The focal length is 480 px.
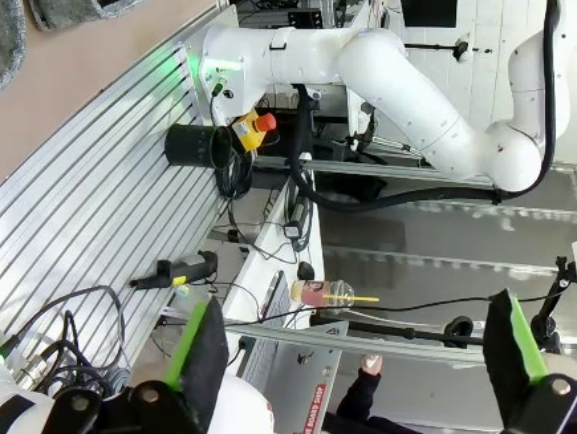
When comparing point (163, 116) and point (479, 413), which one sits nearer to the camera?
point (163, 116)

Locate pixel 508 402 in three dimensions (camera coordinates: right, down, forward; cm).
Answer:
(5.4, 4.7, 10.5)

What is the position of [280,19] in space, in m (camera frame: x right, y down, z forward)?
(-0.045, -0.877, 2.017)

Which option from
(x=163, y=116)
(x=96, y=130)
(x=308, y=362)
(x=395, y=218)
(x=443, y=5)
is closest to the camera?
(x=96, y=130)

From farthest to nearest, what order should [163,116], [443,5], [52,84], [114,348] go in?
[443,5], [163,116], [114,348], [52,84]

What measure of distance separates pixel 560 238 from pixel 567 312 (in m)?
0.643

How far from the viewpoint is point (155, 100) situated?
2.686ft

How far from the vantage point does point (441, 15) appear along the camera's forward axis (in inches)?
98.80

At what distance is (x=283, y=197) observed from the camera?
4.021 feet

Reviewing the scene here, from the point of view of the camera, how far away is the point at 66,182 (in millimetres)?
633

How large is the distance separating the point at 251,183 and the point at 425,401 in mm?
2020

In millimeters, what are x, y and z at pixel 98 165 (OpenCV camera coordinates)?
(-291, -75, 695)

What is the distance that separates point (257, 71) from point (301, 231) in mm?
501

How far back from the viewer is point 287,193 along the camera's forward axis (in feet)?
4.085

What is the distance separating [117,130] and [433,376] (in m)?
2.599

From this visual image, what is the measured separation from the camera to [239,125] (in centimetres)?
104.6

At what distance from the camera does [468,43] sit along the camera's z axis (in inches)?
116.60

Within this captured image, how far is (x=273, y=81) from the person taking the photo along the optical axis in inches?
36.83

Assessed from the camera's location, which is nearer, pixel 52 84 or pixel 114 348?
pixel 52 84

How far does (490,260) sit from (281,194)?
2466mm

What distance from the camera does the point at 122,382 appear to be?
766mm

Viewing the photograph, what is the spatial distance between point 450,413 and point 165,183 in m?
2.382

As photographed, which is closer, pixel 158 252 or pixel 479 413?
pixel 158 252
